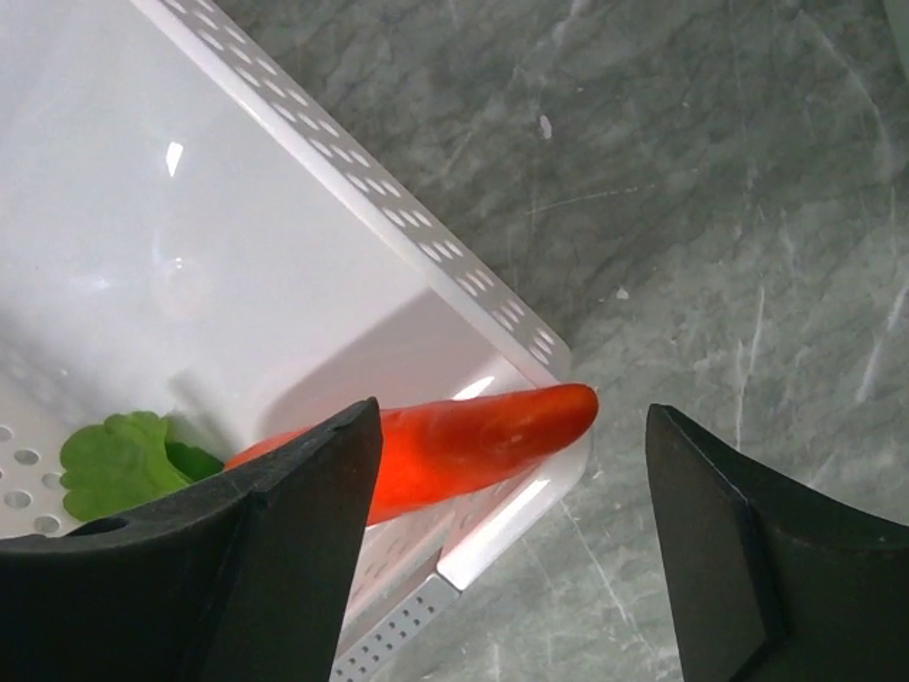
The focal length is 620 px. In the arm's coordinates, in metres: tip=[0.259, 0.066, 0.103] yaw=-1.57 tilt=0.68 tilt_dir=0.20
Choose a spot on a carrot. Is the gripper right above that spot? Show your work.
Carrot: at (465, 441)
Going straight down, the gripper lands at: (514, 415)
Error right in the image ≈ -0.014 m
Error up in the image ≈ -0.008 m
Image right, in the arm's axes = (cos(yaw), sin(yaw)) = (cos(-1.57), sin(-1.57)) = (0.001, -1.000)
Image up, in the arm's axes = (-sin(yaw), cos(yaw)) = (1.000, 0.001)
Move = error right * image right + error up * image up = -0.014 * (0.001, -1.000) + (-0.008) * (1.000, 0.001) = (-0.008, 0.014) m
Goal = tip + move = (0.259, 0.066) + (-0.008, 0.014) = (0.251, 0.080) m
Length of the move = sqrt((-0.008)^2 + 0.014^2) = 0.016 m
Lined up (within 0.02 m)? 0.016 < 0.02, so yes
